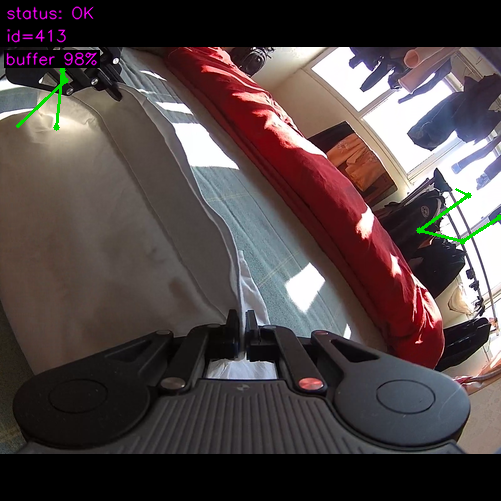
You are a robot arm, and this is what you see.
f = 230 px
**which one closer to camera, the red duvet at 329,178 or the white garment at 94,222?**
the white garment

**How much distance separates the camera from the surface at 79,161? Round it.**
roughly 19 centimetres

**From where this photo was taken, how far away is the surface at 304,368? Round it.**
roughly 7 centimetres

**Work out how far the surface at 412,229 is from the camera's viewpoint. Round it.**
roughly 107 centimetres

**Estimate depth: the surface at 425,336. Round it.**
roughly 54 centimetres

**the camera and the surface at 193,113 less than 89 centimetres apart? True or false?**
true

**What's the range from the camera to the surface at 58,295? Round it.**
roughly 15 centimetres

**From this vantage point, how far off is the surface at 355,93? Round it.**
roughly 165 centimetres

